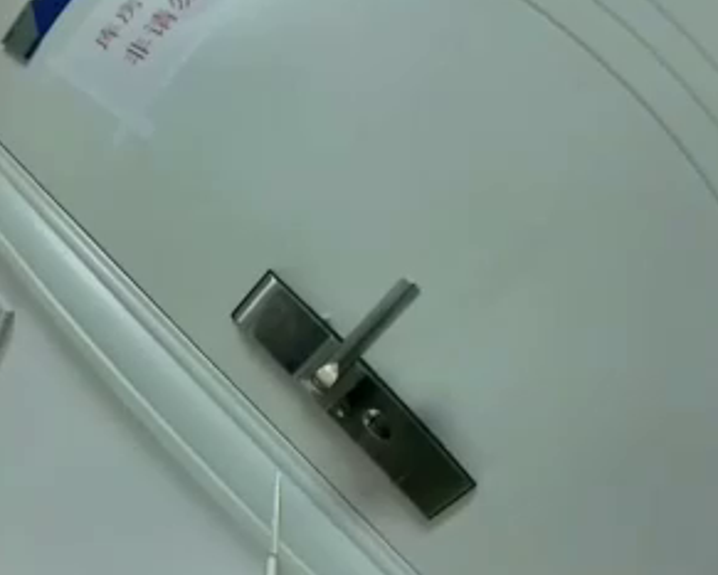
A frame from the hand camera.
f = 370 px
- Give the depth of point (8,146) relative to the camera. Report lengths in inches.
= 17.7
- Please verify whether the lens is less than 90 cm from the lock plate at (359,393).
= yep
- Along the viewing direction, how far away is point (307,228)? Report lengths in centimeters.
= 40.5
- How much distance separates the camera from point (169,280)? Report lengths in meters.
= 0.414
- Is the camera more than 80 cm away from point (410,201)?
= nope
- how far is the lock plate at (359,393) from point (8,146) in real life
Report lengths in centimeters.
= 65.2
